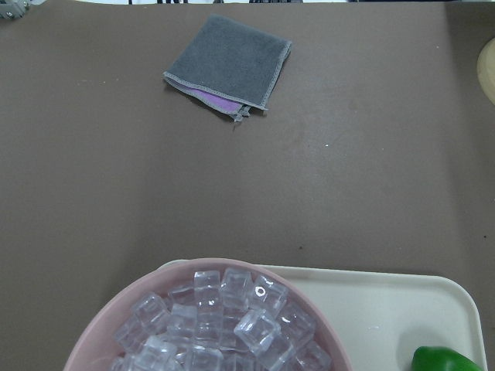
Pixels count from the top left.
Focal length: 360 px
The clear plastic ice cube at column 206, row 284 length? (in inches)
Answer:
1 inch
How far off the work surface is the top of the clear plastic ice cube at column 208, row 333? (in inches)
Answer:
3 inches
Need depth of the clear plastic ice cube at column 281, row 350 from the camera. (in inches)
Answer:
10 inches
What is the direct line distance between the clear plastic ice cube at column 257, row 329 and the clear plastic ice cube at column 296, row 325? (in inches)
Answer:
1 inch
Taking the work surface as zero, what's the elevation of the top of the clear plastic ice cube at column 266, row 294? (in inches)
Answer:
4 inches
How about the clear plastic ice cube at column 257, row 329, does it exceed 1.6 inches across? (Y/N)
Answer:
N
